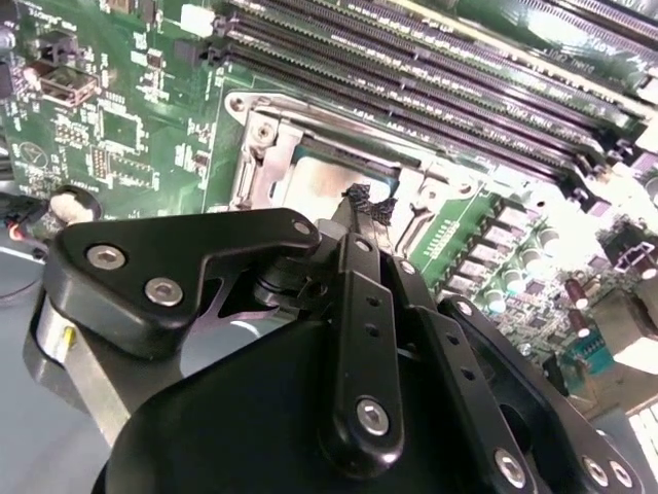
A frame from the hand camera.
The estimated depth of the surface at (244, 388) from the camera is seven centimetres.
The surface at (558, 231) has a depth from the camera of seventeen centimetres.
Along the camera's viewing axis, the surface at (389, 469) is six centimetres out.
distance from the surface at (389, 469) to the surface at (558, 231) is roughly fifteen centimetres
The surface at (542, 263) is at a depth of seventeen centimetres.
